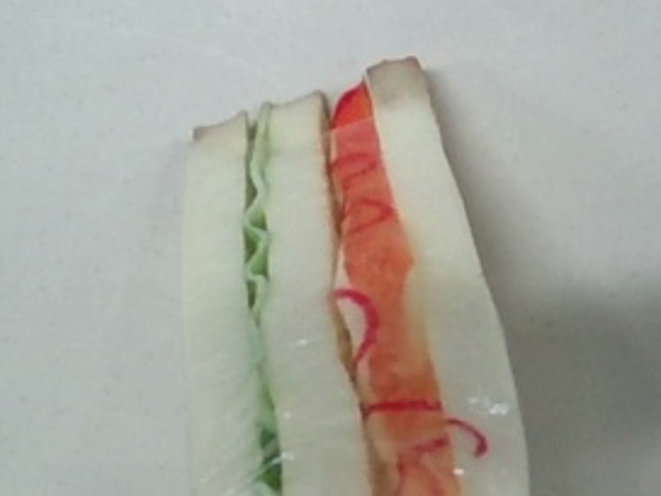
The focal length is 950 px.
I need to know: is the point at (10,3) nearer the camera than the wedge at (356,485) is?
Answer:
No.
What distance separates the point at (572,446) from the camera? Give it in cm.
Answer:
20.2
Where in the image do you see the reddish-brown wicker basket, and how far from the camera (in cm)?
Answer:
Not found.
